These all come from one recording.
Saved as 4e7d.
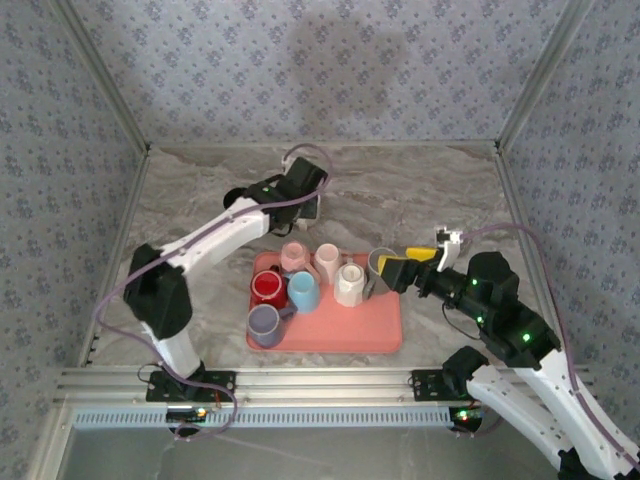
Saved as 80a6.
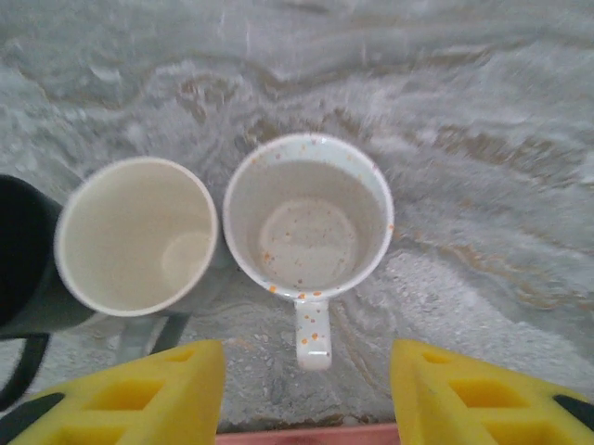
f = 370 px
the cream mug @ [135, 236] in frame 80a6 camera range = 23.4 centimetres.
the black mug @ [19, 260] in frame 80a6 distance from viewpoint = 23.7 centimetres.
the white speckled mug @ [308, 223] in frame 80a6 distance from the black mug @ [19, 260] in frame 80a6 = 19.9 centimetres.
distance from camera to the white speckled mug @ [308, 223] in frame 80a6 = 28.4 centimetres.
